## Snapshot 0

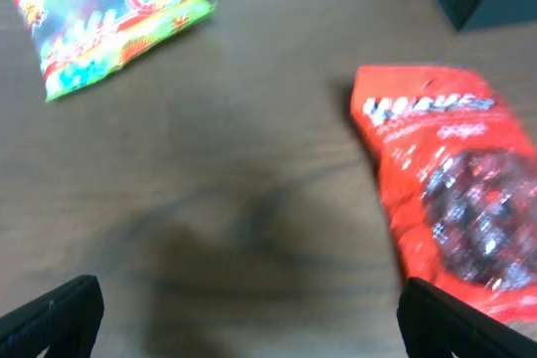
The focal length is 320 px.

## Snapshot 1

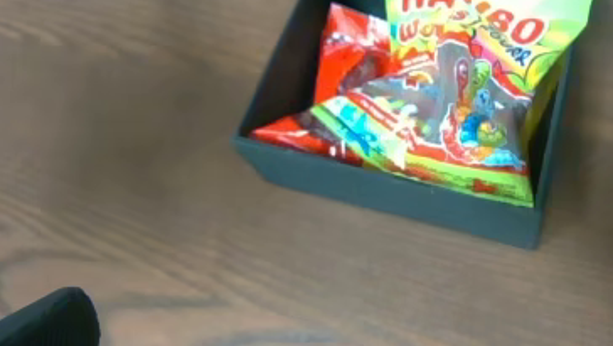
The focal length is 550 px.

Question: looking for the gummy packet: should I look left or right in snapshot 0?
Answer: Right.

